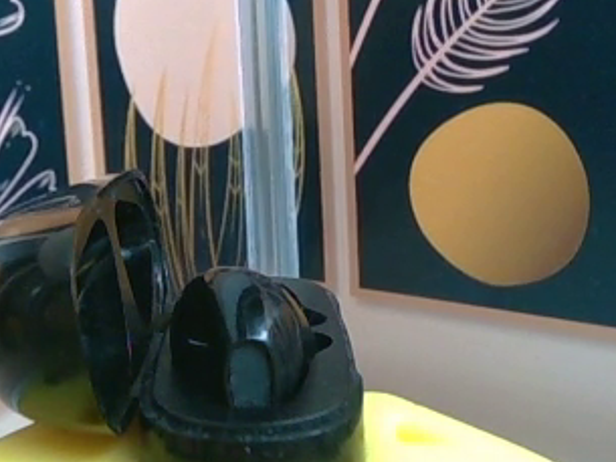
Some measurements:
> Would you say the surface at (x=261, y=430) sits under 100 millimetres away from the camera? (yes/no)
Yes.
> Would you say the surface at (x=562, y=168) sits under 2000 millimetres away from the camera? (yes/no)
Yes.
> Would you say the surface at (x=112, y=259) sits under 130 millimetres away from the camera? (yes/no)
Yes.
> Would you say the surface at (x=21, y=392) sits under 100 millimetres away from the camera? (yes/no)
Yes.
